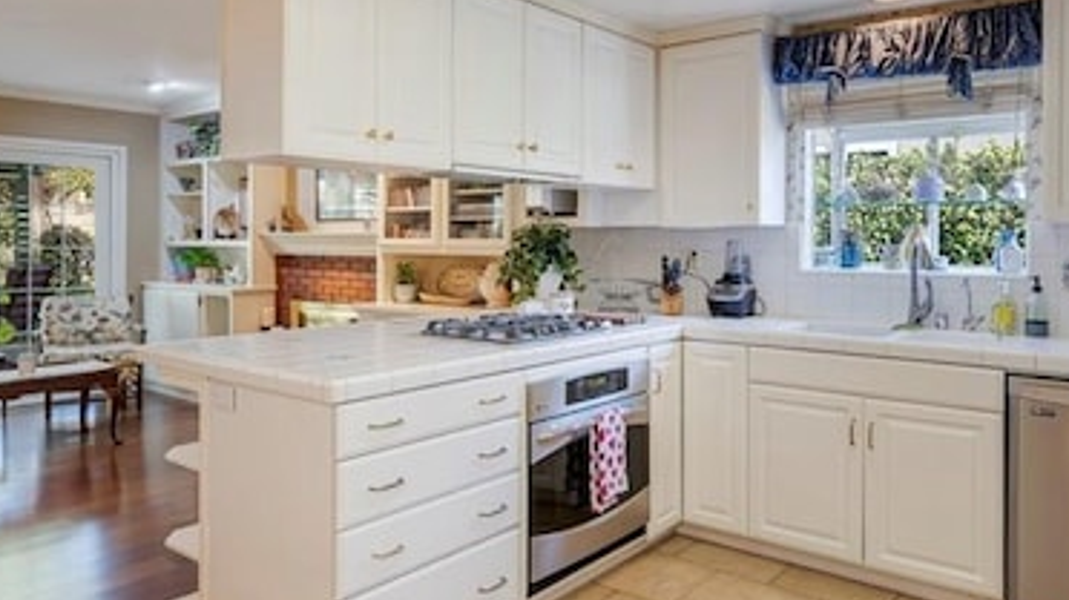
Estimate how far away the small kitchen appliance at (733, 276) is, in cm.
381.9
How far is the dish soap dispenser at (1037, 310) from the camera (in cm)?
318.2
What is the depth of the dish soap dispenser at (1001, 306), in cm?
320.7
